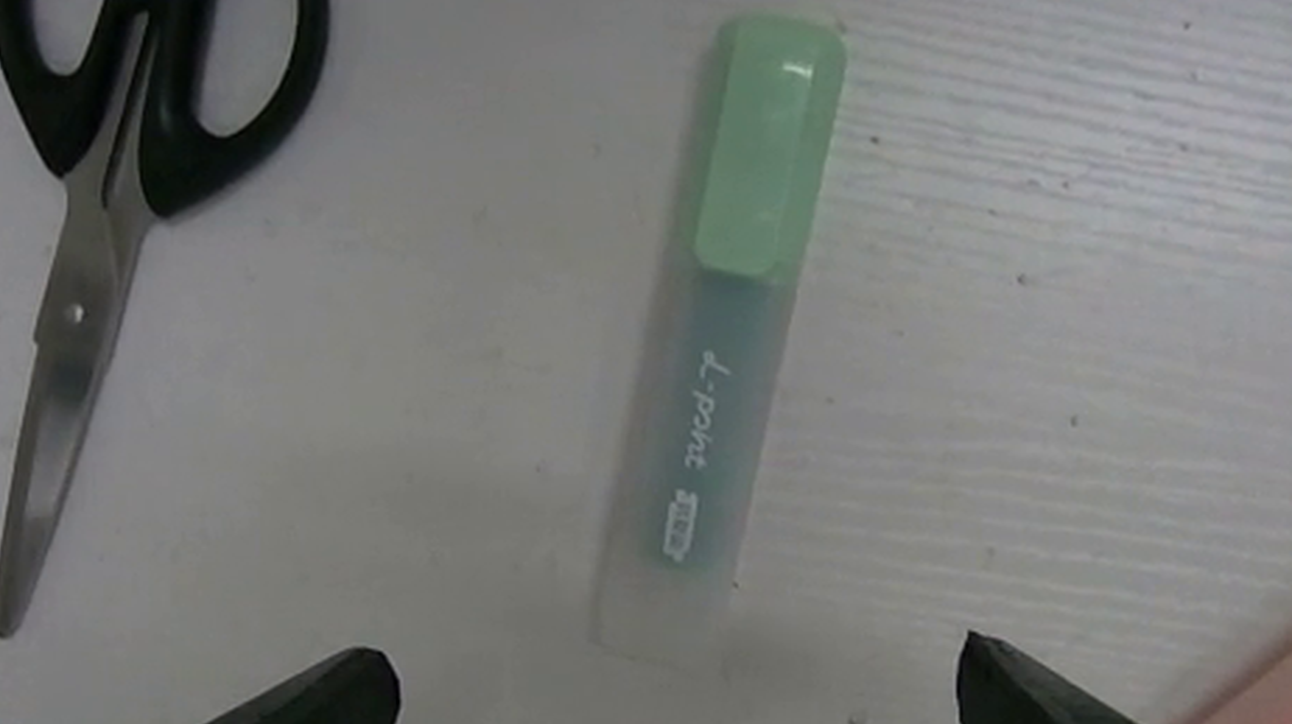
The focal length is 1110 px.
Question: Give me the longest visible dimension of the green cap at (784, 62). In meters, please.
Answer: 0.046 m

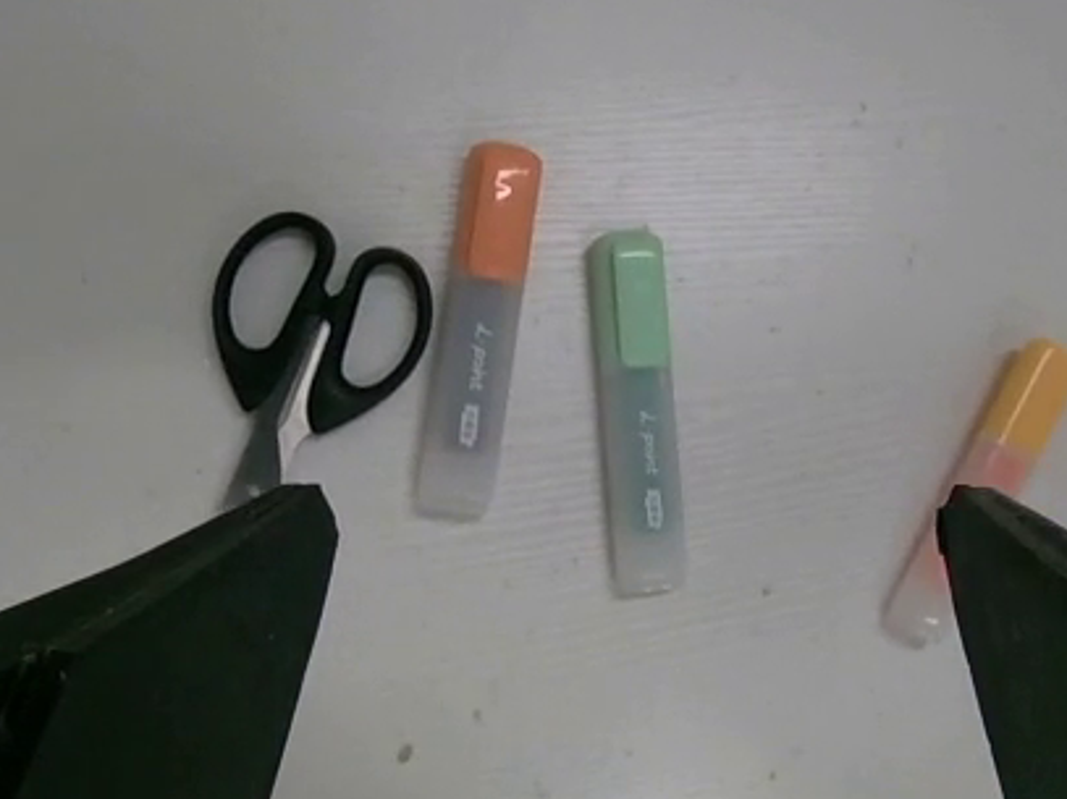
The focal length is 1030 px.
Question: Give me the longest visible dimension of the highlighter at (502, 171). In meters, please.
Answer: 0.118 m

